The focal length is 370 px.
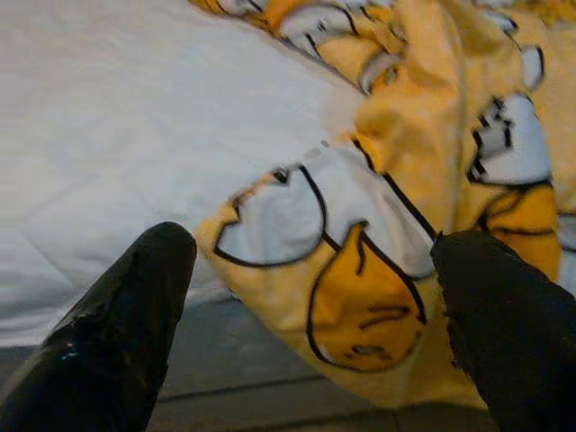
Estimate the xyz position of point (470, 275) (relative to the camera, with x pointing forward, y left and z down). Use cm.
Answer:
(8.4, -4.3, 1.5)

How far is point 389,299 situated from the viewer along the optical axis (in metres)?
0.316

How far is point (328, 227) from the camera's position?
1.088 ft

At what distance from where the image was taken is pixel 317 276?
1.074 feet

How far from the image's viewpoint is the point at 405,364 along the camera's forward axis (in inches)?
14.17

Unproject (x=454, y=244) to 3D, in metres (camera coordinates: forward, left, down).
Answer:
(0.094, -0.044, 0.009)

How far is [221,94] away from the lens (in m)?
0.479

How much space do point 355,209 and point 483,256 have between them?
251 millimetres

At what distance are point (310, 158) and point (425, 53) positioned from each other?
14.4cm

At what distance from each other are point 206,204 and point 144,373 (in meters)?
0.307

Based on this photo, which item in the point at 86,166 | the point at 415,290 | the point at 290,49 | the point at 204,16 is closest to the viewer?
the point at 415,290

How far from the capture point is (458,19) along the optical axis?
36.2 centimetres

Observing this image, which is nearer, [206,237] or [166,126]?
[206,237]

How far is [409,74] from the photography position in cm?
34.8

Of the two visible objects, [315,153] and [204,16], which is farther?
[204,16]

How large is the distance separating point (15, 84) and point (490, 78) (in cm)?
63.3

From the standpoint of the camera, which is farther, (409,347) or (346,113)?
(346,113)

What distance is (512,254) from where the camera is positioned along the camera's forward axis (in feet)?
0.274

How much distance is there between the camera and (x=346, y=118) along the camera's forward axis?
1.375 feet

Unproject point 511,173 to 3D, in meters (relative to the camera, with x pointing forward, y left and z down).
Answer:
(0.325, -0.204, -0.034)

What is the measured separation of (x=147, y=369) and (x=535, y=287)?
7.6 centimetres

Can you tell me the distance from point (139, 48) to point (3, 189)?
32.6 cm

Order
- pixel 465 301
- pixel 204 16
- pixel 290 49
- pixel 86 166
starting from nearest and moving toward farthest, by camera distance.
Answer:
pixel 465 301 → pixel 86 166 → pixel 290 49 → pixel 204 16
